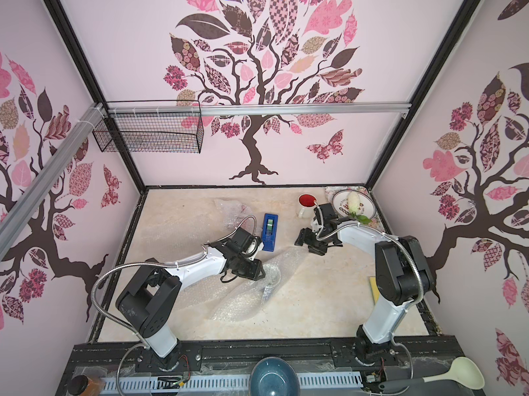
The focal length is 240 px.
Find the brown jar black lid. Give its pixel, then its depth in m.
(86, 387), 0.631 m
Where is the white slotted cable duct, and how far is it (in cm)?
(228, 381), 71.4 cm
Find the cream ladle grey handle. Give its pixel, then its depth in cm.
(465, 372), 71.4 cm
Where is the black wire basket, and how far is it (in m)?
(170, 132), 0.806 m
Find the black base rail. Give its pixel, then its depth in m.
(431, 360), 0.745 m
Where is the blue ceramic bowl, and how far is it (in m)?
(271, 376), 0.710 m
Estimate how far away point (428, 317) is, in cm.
86.5
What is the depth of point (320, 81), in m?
0.886
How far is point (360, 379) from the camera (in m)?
0.717
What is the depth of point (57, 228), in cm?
71.5
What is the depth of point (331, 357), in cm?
75.2
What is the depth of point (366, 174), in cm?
126.2
